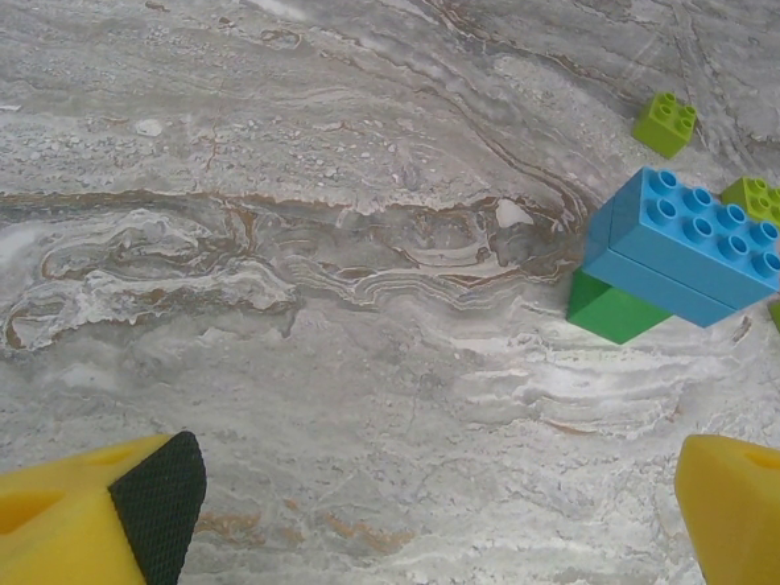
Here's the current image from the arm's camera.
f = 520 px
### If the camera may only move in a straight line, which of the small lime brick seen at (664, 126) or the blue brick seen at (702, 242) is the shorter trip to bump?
the blue brick

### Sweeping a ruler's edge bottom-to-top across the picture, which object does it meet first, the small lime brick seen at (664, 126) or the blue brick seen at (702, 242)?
the blue brick

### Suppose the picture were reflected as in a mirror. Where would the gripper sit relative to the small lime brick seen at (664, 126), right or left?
right

